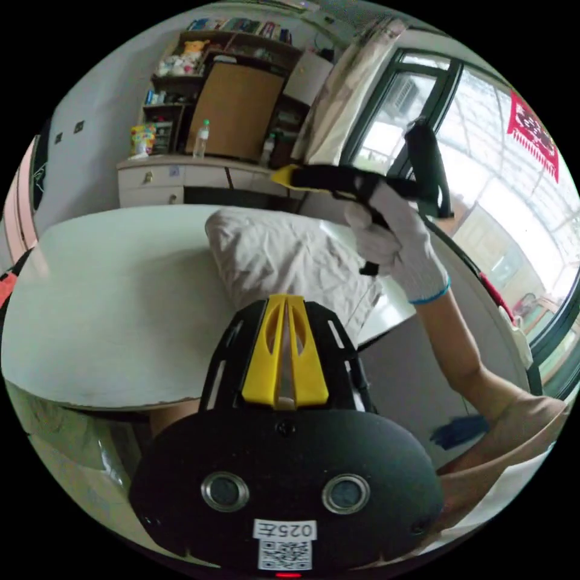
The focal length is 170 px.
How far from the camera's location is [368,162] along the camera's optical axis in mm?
1062

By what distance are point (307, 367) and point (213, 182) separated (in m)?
1.25

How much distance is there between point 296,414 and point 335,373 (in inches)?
1.03

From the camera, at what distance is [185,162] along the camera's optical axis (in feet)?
2.29

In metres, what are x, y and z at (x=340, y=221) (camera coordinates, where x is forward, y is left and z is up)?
(1.072, -0.326, 0.509)

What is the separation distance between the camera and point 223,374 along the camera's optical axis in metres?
0.07

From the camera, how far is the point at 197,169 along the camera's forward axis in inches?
30.53

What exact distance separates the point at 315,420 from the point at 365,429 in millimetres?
17

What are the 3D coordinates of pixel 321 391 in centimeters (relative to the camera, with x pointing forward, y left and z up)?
(6.1, -1.1, -3.8)

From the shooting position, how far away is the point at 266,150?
95.1cm

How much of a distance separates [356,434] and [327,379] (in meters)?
0.03

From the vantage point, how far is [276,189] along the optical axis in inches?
44.73

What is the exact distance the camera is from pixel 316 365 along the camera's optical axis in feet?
0.23

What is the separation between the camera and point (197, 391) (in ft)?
0.47

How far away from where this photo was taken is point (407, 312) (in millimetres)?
414

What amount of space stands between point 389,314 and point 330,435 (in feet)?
1.28

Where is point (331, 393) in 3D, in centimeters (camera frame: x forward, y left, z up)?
(6.1, -1.6, -3.9)

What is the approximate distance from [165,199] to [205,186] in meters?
0.28
